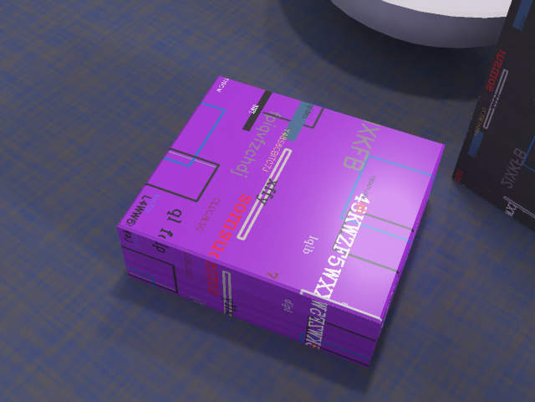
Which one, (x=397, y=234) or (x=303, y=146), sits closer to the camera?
(x=397, y=234)

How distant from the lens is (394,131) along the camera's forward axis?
0.824ft

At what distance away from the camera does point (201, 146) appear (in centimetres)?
24.5

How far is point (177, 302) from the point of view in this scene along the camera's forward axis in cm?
24.3

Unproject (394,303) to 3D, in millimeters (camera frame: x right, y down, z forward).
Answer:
(42, 34, 244)

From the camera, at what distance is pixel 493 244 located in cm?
26.0

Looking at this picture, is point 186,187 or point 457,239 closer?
point 186,187

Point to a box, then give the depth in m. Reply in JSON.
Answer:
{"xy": [283, 217], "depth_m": 0.228}

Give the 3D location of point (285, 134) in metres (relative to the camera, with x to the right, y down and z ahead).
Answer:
(0.006, -0.023, 0.249)

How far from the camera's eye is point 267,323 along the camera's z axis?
0.765 ft

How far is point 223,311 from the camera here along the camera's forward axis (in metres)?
0.239

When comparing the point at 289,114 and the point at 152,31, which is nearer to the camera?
the point at 289,114

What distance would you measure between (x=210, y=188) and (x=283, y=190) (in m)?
0.023

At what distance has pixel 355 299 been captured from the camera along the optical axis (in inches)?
8.27

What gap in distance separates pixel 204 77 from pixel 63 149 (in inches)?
2.63

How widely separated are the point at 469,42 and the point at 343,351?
138 millimetres

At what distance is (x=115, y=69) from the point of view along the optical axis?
312mm

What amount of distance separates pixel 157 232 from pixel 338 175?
61mm
